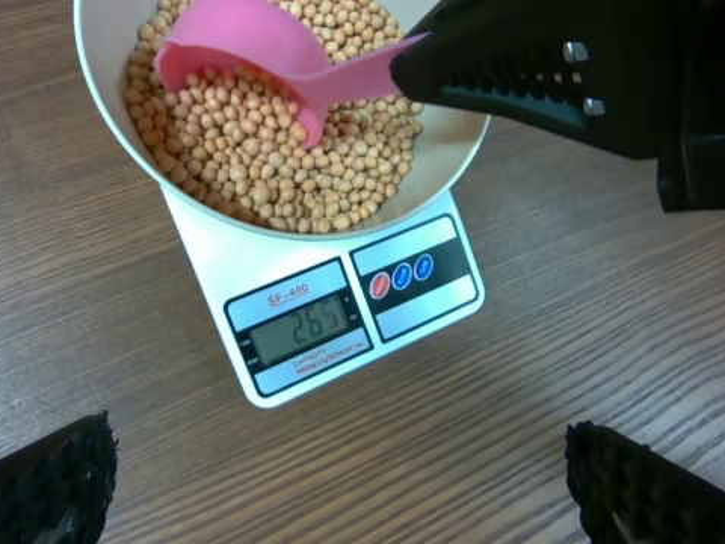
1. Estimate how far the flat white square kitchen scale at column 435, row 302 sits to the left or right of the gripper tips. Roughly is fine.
48 mm to the right
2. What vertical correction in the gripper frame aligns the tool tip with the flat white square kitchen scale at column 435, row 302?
70 mm down
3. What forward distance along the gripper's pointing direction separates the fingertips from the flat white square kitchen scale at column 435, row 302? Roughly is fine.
179 mm
